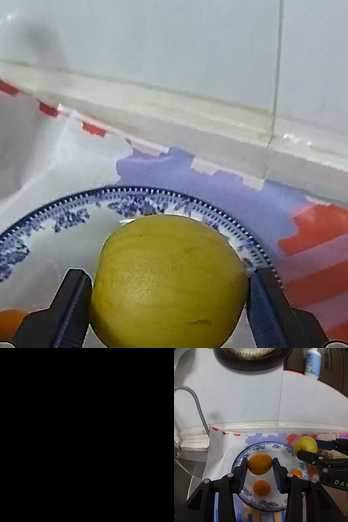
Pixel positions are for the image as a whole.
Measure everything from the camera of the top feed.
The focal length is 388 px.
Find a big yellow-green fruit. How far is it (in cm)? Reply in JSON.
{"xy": [169, 295], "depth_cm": 10.0}
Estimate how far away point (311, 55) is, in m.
0.234
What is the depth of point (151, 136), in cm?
33.9
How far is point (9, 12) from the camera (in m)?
0.353
